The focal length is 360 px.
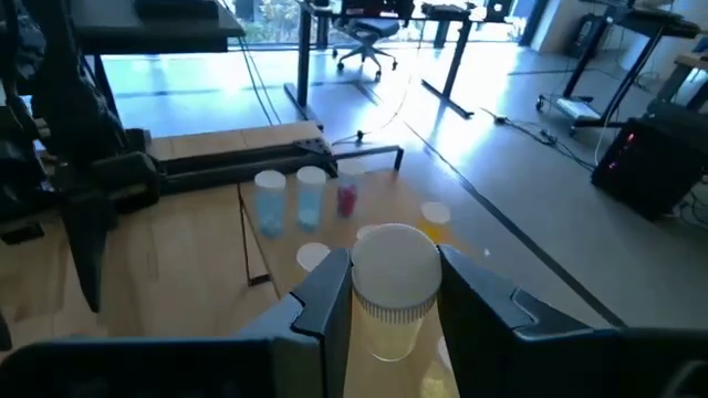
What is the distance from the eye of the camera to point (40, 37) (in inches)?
11.34

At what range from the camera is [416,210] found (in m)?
0.402

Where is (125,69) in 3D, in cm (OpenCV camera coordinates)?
(-182.2, -100.7, 273.9)

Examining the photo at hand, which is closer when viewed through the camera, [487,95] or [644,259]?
[644,259]

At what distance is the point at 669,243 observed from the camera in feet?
6.779

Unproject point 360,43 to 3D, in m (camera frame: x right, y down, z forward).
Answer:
(-0.008, -1.525, 3.497)

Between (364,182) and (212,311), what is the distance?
0.241m

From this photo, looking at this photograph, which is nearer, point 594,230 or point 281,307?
point 281,307

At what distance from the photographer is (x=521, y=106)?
10.929ft

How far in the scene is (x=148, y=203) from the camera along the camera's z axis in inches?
12.16

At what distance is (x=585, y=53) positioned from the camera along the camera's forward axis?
3.105 meters

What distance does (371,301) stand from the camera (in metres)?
0.089

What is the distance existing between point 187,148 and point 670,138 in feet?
8.386

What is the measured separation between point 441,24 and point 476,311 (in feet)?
14.762

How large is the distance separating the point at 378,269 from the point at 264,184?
23.4cm

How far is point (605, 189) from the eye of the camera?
7.979 ft

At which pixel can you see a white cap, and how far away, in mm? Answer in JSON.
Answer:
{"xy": [389, 290], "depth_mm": 91}

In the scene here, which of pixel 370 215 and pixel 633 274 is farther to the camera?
pixel 633 274
